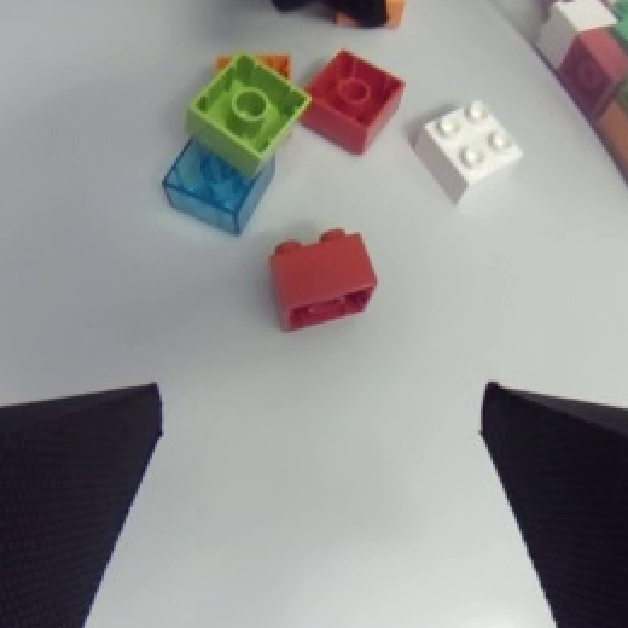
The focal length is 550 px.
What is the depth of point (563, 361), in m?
0.204
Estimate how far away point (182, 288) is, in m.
0.203
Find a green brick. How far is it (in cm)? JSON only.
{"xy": [247, 105], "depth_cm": 19.1}
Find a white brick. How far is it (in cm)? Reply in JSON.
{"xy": [469, 146], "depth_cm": 21.4}
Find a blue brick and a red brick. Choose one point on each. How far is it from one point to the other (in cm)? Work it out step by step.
Blue brick: at (211, 182), depth ≈ 19.8 cm
Red brick: at (320, 274), depth ≈ 17.7 cm
Offset across the image ≈ 5.2 cm
Depth offset = 19.8 - 17.7 = 2.1 cm
Total distance = √(offset across the image² + depth offset²) = √(5.2² + 2.1²) = 5.6 cm
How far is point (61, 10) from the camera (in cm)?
25.3
